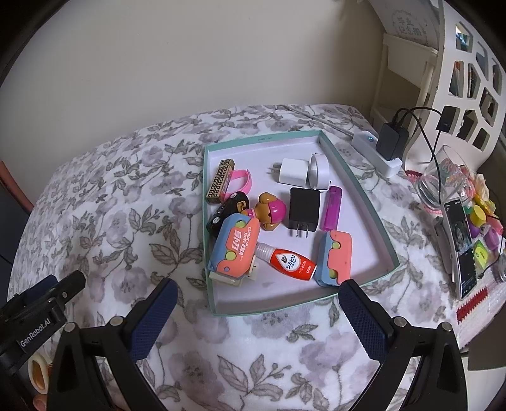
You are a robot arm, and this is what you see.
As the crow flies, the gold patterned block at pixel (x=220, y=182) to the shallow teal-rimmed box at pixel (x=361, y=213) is 21 cm.
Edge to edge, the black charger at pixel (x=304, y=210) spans 4 cm.
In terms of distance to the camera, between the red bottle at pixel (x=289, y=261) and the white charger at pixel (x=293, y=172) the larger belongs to the white charger.
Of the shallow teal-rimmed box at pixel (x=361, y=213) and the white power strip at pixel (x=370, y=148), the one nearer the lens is the shallow teal-rimmed box.
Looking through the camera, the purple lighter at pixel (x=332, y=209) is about 26 cm away.
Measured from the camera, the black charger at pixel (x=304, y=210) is 24 cm away.
